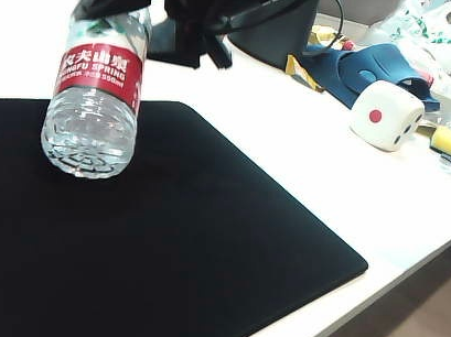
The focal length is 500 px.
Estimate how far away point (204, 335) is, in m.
0.300
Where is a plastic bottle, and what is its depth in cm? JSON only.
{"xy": [89, 131], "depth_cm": 34.3}
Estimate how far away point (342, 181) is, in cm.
59.8
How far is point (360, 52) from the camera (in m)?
0.885
